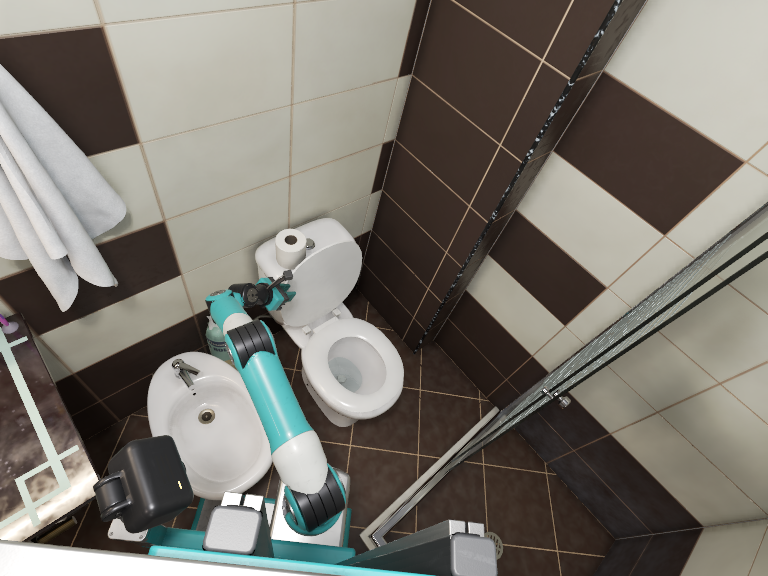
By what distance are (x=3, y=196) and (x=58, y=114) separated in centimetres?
18.4

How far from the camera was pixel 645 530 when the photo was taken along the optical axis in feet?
5.556

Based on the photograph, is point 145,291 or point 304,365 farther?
point 304,365

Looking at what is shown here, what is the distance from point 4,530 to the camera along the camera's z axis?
805 mm

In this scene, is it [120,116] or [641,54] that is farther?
[641,54]

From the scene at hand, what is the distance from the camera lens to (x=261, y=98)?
41.93 inches

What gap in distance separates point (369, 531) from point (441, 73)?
1.692 meters

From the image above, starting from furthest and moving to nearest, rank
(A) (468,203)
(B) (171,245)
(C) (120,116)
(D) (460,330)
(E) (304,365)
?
(D) (460,330) > (E) (304,365) > (A) (468,203) > (B) (171,245) > (C) (120,116)

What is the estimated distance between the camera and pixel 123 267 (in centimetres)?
116.6

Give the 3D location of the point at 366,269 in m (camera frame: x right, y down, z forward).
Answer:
(-0.091, -0.097, 2.176)

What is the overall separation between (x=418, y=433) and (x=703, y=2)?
175.2 centimetres

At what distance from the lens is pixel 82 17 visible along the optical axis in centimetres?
71.7

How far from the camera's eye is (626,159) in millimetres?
1131

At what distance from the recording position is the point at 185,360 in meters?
1.526

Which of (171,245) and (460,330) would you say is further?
(460,330)

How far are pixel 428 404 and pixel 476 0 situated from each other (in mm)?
1633

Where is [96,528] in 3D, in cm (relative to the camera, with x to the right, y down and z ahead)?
(-104.4, 87.4, 151.5)

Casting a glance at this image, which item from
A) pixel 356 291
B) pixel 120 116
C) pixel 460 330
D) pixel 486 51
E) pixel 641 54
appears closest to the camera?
pixel 120 116

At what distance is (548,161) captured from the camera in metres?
1.304

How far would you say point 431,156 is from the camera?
1.469 m

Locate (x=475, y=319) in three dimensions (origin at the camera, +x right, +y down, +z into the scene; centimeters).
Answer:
(42.0, 14.5, 191.7)

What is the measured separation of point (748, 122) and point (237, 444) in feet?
5.664

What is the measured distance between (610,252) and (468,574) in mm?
1258
